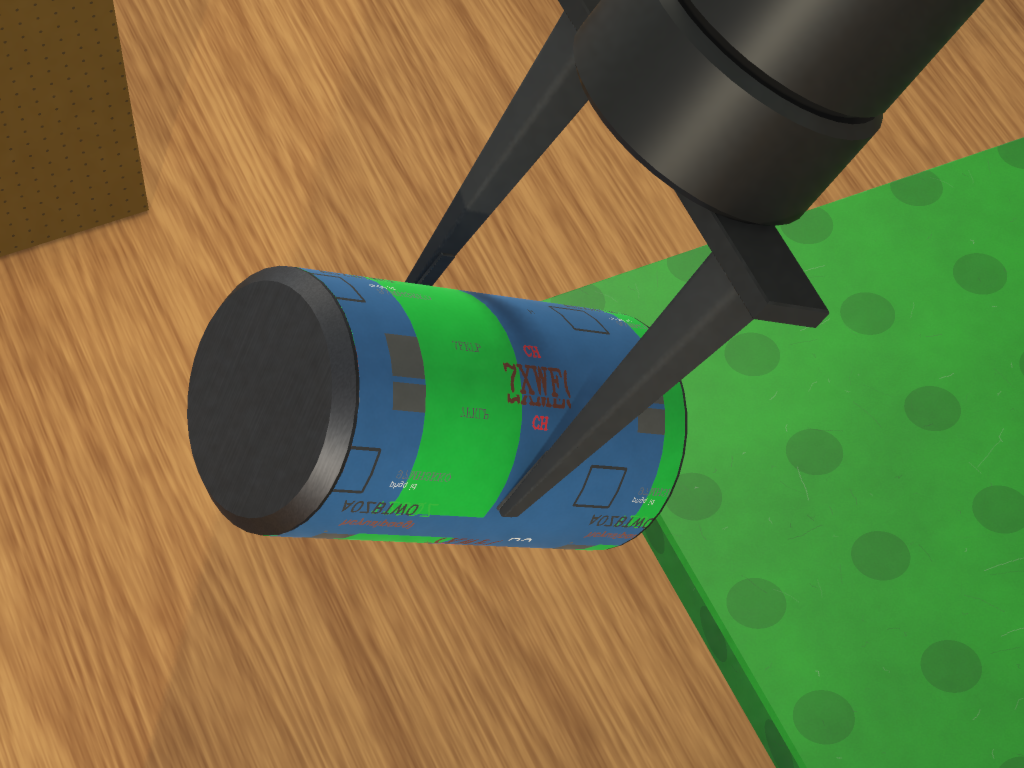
| depth to the can @ [418, 414] | 22.9in |
| lens-to-surface at [810, 193] distance | 21.9in |
| the surface at [846, 301]-the surface at [990, 30] closer to camera | the surface at [846, 301] |
| the surface at [474, 520] camera distance | 24.0in |
| the surface at [201, 290] range from camera | 79.0in |
